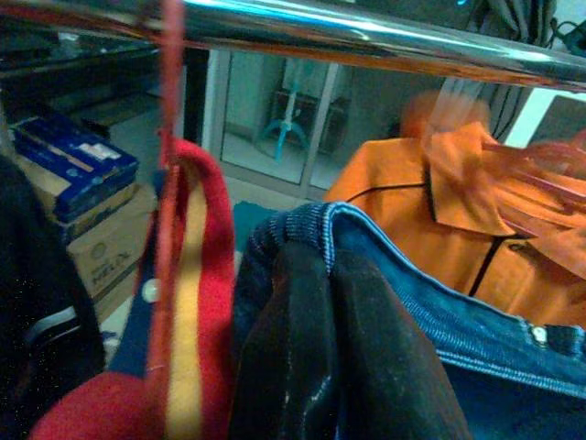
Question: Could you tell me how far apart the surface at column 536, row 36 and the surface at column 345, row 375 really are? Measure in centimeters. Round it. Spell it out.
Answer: One hundred twenty-three centimetres.

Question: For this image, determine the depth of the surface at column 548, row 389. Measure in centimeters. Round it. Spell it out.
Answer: Thirteen centimetres.

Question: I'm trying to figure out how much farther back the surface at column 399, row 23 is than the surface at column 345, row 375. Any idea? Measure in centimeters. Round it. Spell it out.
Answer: Eight centimetres.

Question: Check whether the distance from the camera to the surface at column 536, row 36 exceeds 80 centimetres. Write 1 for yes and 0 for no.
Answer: 1

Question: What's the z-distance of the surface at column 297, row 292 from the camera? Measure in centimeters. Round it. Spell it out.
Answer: Seven centimetres.

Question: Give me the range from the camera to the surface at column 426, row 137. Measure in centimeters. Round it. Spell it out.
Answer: Thirty-five centimetres.

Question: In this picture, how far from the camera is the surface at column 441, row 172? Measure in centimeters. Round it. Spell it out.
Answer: Thirty-five centimetres.

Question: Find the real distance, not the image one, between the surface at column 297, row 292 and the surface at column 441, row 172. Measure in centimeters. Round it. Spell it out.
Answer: Thirty-two centimetres.

